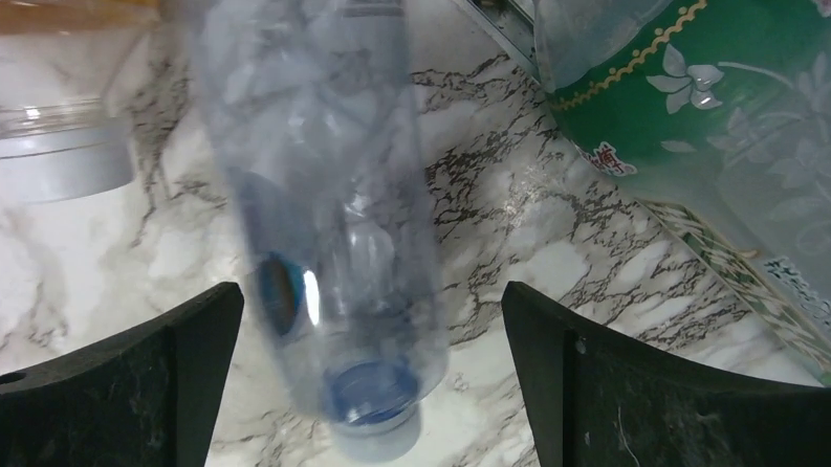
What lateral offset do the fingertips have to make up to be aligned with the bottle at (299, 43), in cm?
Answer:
left 2.1 cm
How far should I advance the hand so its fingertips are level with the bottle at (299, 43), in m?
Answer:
around 0.058 m
